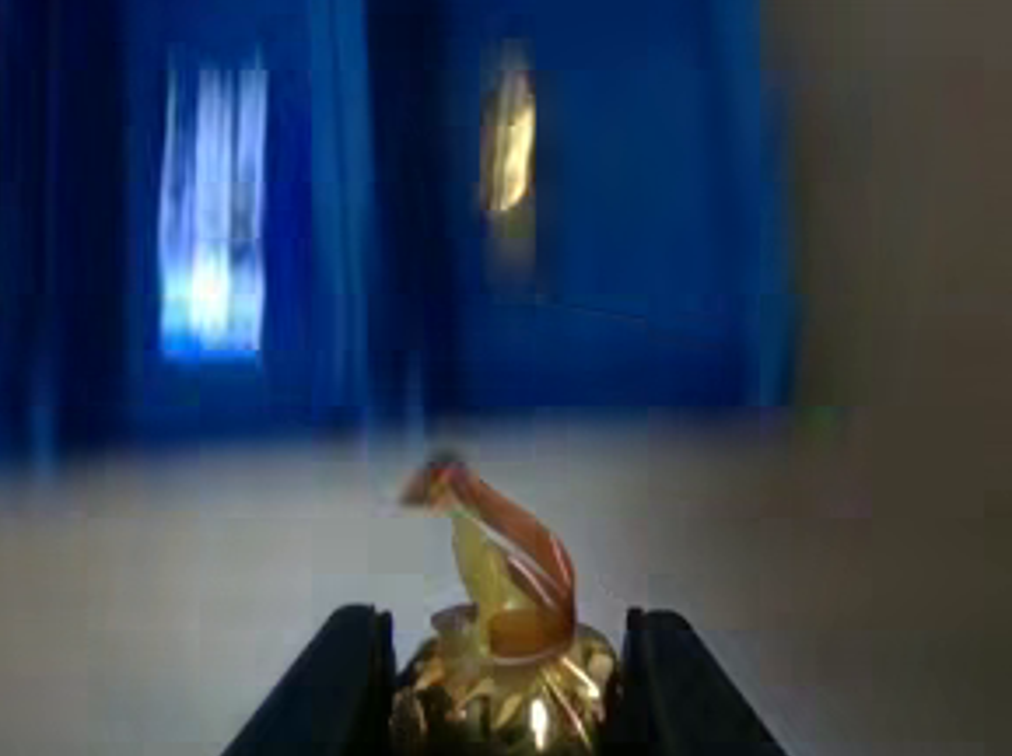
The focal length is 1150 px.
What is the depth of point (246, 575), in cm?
32.6
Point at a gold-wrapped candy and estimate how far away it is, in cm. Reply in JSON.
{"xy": [502, 705], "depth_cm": 8.1}
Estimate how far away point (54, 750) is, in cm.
32.1
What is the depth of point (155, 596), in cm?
32.8
